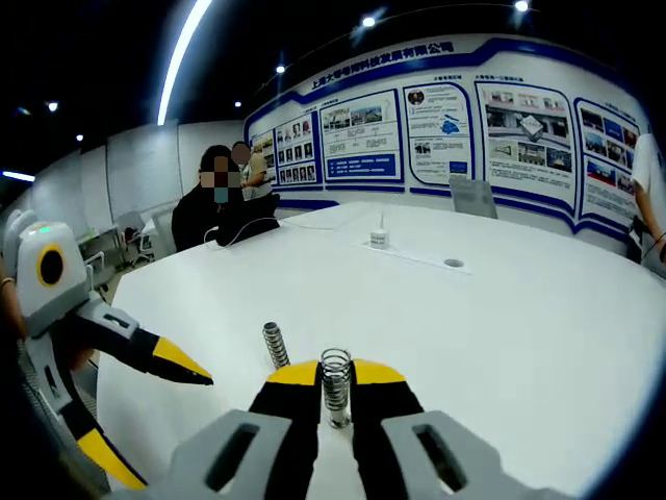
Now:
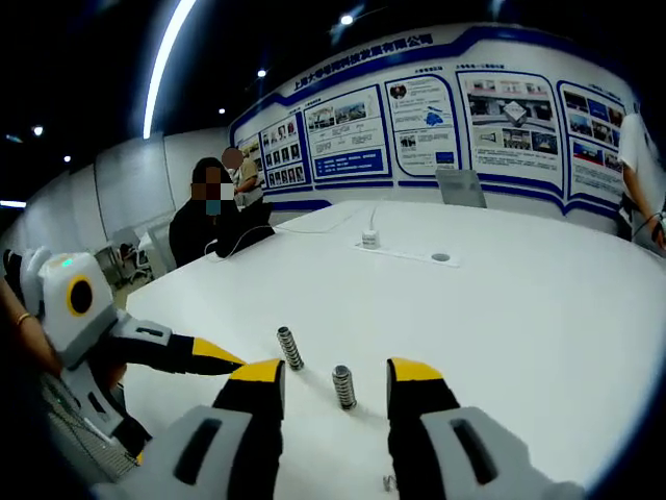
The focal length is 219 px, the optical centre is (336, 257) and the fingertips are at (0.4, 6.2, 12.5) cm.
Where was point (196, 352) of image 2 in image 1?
[157, 353]
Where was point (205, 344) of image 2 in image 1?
[169, 346]
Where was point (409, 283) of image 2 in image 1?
[419, 287]
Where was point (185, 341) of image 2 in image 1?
[149, 338]
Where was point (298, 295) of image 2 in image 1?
[295, 289]
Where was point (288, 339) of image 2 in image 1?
[276, 337]
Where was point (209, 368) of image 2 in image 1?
[169, 372]
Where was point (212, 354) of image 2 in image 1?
[172, 359]
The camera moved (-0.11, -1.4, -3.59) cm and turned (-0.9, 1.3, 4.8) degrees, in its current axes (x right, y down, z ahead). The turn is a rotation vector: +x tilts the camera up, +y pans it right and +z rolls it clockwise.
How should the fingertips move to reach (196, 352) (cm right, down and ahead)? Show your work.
Match in image 1: (157, 353)
Lens distortion: too large to triangulate
Depth ≈ 13.1 cm
Right of the camera ≈ -10.8 cm
Down from the camera ≈ 7.3 cm
From the fingertips = (right, down, depth) - fingertips = (-10.8, 7.3, 13.1) - (0.4, 6.2, 12.5) = (-11.2, 1.1, 0.6) cm
Between the fingers? no
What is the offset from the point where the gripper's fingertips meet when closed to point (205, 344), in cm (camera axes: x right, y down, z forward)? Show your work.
Match in image 1: (169, 346)
Lens distortion: too large to triangulate
Depth ≈ 14.3 cm
Right of the camera ≈ -10.6 cm
Down from the camera ≈ 7.0 cm
From the fingertips = (right, down, depth) - fingertips = (-10.6, 7.0, 14.3) - (0.4, 6.2, 12.5) = (-11.0, 0.8, 1.8) cm
Between the fingers? no
